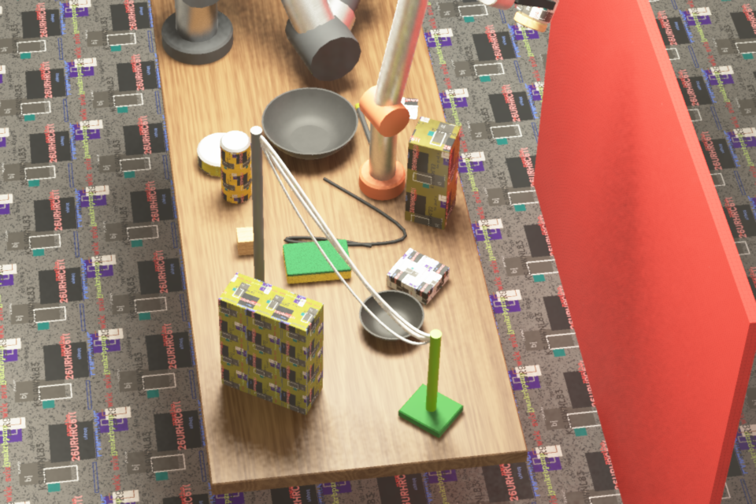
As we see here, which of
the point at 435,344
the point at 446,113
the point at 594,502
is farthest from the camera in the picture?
the point at 446,113

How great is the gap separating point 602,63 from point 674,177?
0.506m

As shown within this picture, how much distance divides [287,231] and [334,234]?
81 mm

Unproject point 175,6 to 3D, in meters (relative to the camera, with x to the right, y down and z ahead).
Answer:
(-0.376, -0.455, 4.128)

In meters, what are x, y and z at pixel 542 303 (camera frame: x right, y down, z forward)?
(0.351, 0.110, 4.731)

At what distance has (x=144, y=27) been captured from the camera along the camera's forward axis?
17.386 feet

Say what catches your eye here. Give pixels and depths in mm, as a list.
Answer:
- block (245, 241): 3806 mm
- bowl (309, 122): 4051 mm

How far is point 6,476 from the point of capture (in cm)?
438.5

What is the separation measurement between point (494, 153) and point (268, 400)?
61.51 inches

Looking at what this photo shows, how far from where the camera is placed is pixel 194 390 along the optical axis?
454.5 centimetres

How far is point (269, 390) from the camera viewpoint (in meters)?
3.591

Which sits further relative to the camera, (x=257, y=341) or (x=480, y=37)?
(x=480, y=37)

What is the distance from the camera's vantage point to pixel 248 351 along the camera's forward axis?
11.623 ft

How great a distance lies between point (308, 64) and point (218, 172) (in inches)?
10.43

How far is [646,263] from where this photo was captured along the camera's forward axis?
399.7 cm

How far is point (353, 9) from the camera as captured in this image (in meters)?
4.099

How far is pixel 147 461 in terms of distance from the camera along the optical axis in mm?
4420

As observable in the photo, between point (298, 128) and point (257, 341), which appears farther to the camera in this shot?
point (298, 128)
